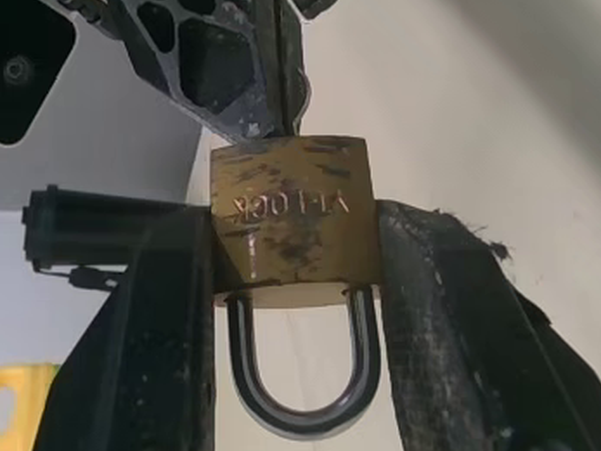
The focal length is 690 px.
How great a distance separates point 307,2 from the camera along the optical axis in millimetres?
185

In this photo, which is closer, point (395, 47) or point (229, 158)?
point (229, 158)

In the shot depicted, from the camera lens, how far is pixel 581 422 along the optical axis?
65 mm

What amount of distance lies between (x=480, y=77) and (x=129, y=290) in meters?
0.195

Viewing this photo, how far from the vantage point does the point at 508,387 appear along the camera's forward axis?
0.217 feet

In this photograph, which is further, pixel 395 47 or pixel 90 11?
pixel 395 47

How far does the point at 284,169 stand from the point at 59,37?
102mm

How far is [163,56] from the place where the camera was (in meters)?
0.118

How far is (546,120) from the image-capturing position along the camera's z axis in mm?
212

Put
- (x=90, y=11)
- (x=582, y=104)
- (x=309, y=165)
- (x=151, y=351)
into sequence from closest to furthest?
1. (x=151, y=351)
2. (x=309, y=165)
3. (x=90, y=11)
4. (x=582, y=104)

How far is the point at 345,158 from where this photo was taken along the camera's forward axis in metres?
0.099

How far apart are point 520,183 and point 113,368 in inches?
7.17

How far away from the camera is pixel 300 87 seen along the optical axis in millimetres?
116

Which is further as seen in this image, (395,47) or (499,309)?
(395,47)

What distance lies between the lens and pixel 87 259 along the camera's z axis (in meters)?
0.585

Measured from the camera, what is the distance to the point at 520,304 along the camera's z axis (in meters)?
0.074

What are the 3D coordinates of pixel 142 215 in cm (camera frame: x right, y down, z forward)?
(-14.0, -0.9, 59.8)

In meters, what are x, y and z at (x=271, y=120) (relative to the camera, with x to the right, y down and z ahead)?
(-0.005, -0.017, 0.110)

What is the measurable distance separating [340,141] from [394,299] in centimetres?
2.4

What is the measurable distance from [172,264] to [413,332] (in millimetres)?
30

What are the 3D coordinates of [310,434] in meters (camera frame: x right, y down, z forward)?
(0.001, 0.030, 0.101)

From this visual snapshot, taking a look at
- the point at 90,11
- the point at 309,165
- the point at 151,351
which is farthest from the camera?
the point at 90,11

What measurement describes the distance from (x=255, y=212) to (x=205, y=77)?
3.1 cm
